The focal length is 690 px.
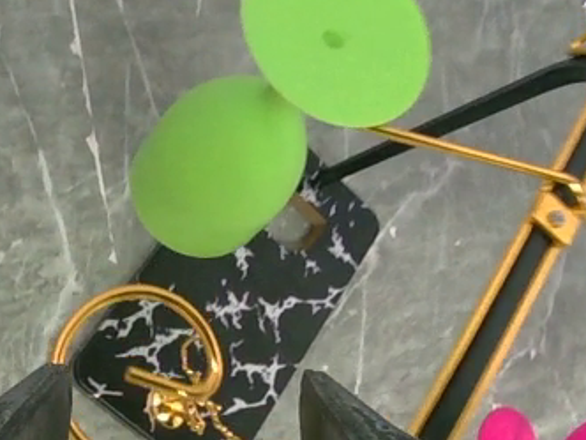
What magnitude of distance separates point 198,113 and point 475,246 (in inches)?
16.49

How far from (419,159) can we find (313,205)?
0.482ft

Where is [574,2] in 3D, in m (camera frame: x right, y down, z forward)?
(0.307, -0.238, 0.844)

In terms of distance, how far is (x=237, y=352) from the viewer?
0.497 meters

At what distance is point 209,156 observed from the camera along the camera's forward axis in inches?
12.72

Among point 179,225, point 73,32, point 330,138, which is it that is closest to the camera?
point 179,225

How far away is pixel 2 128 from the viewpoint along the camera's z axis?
458mm

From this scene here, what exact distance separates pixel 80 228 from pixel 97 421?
0.134 meters

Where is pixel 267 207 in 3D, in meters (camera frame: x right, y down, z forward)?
(-0.013, -0.006, 0.342)

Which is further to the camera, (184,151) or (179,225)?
(179,225)

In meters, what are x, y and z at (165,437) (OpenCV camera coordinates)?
(-0.087, 0.149, 0.457)

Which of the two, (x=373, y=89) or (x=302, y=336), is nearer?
(x=373, y=89)

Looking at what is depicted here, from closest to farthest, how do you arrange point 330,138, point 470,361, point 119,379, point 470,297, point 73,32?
1. point 470,361
2. point 119,379
3. point 73,32
4. point 330,138
5. point 470,297

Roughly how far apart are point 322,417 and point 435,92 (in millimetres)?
606

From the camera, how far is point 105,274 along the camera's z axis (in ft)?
1.556

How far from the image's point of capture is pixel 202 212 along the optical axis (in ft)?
1.135

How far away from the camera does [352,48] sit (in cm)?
26.5

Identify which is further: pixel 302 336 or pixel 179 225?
pixel 302 336

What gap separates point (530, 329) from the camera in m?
0.695

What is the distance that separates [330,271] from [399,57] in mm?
305

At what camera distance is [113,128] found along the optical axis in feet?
1.652

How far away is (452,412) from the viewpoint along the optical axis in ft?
0.819

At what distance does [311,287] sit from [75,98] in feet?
0.746
